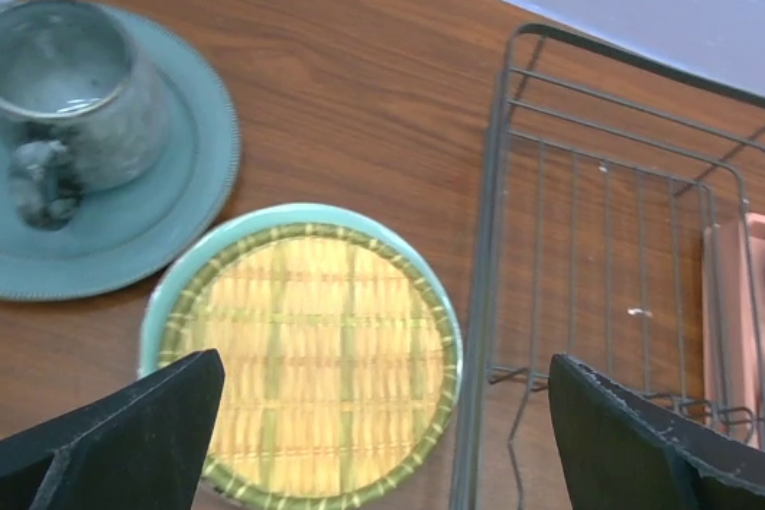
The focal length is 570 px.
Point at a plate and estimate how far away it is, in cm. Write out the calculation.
Position in the image: (328, 321)
Endpoints: (225, 224), (389, 488)
Span in pixels = √((389 - 225)² + (488 - 224)²) = 311 px
True span ≈ 19.1 cm
Distance from the camera = focal length × true span / span in pixels = 570 × 19.1 / 311 = 35.0 cm
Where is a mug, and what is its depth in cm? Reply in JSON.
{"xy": [68, 90], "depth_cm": 30.6}
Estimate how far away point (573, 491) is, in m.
0.126
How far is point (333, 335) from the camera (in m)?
0.364
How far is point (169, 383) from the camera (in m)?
0.116
